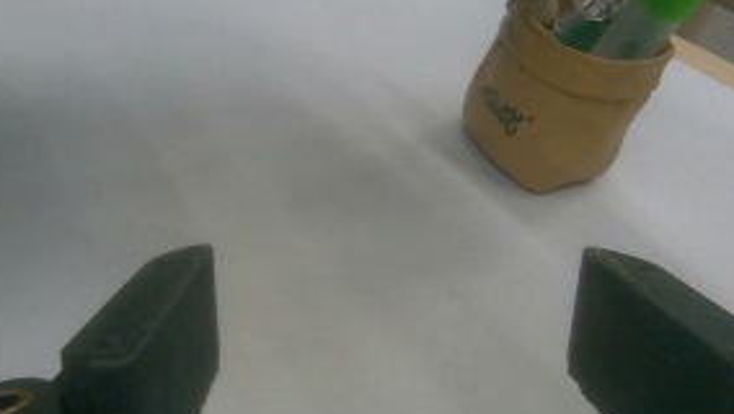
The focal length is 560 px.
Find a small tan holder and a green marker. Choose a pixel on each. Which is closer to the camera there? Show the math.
Small tan holder: pixel (554, 99), depth ≈ 25.4 cm
Green marker: pixel (650, 16), depth ≈ 22.8 cm
Compare the depths: 22.8 < 25.4
Closer to the camera: green marker
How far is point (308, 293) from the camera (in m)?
0.23
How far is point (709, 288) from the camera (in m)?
0.26
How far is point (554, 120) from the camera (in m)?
0.26
